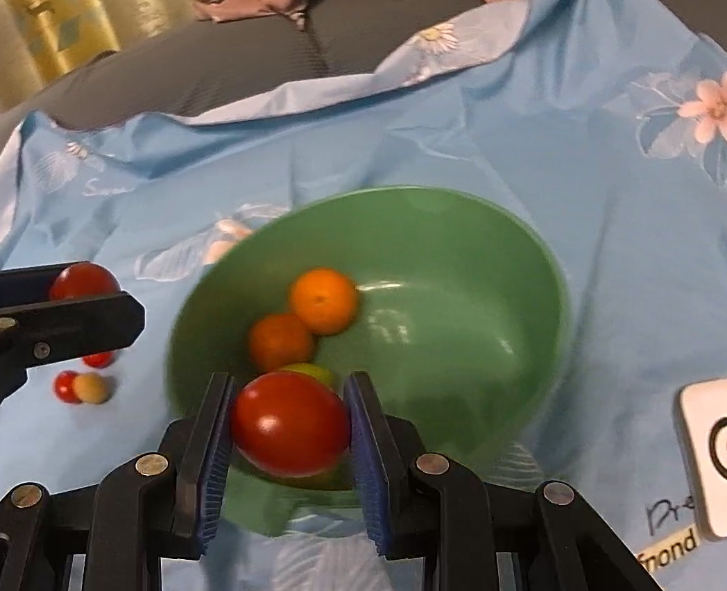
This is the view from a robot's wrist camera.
What distance is point <468, 510> from the camera at? Give it in inches. Tell me briefly.
Answer:
The distance from the camera to point <468, 510> is 2.7 inches.
What distance is point <324, 534> from the camera at? Give it in inches. Tell me briefly.
Answer:
The distance from the camera to point <324, 534> is 7.6 inches.
What distance is point <381, 456> from the camera at? Give it in inches. Tell me briefly.
Answer:
The distance from the camera to point <381, 456> is 3.4 inches.
What distance is point <78, 166> from the camera at? Give it in inches. Tell me briefly.
Answer:
The distance from the camera to point <78, 166> is 21.4 inches.
What distance is point <54, 32> from the camera at? Give it in inches. Tell me briefly.
Answer:
The distance from the camera to point <54, 32> is 27.1 inches.
What distance is point <278, 517> from the camera at? Give it in inches. Tell me briefly.
Answer:
The distance from the camera to point <278, 517> is 5.4 inches.
What is the true 3D distance from point <42, 388> to point <54, 32>? Give it in inches. Tell me briefly.
Answer:
Point <54, 32> lies at a distance from point <42, 388> of about 37.2 inches.
